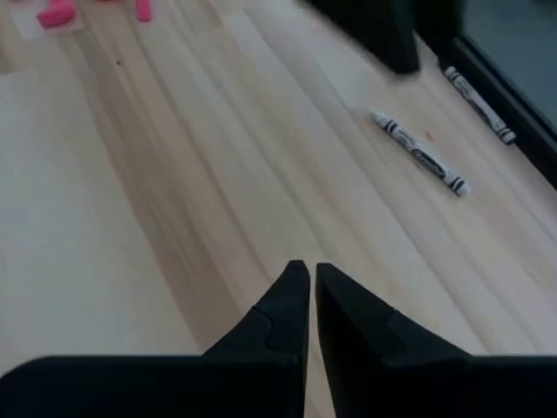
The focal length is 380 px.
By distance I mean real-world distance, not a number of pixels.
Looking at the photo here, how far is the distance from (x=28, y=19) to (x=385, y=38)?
0.263 m

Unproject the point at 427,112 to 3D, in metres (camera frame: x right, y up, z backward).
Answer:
(0.114, 0.074, -0.290)

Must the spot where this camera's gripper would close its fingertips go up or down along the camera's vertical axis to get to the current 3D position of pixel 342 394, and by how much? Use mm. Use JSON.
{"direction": "down", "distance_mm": 18}

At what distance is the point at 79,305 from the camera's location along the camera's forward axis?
191 millimetres

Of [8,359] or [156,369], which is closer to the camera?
[156,369]

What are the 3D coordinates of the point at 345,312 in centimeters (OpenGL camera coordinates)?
(1.3, -2.0, -7.3)

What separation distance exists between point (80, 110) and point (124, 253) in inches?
4.04

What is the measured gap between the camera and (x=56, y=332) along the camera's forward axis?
0.603 ft

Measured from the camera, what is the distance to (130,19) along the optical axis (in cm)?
28.3

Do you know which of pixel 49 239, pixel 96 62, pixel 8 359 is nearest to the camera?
pixel 8 359

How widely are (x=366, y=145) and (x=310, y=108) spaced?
0.157ft

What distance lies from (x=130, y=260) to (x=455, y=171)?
22.2cm

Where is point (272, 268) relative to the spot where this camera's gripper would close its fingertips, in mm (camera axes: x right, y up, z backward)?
(-14, -15, -107)

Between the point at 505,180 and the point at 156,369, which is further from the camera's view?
the point at 505,180

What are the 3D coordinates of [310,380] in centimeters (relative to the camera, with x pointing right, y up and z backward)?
(1.6, -8.8, -19.3)

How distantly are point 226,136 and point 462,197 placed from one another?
0.543 ft

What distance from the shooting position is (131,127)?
0.242 metres

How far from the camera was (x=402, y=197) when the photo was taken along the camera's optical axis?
9.90 inches

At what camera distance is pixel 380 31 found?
13.3 cm

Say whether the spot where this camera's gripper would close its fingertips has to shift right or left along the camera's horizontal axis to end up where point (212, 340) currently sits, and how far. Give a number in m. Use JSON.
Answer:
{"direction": "left", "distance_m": 0.044}

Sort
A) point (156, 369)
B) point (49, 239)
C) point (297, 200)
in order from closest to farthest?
point (156, 369), point (49, 239), point (297, 200)

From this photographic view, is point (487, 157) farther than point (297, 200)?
Yes

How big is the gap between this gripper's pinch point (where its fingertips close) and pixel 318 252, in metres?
0.117

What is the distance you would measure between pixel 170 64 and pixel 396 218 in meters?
0.189

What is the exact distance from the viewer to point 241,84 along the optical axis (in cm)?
27.2

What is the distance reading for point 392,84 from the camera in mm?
297

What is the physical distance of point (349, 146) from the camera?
0.864 ft
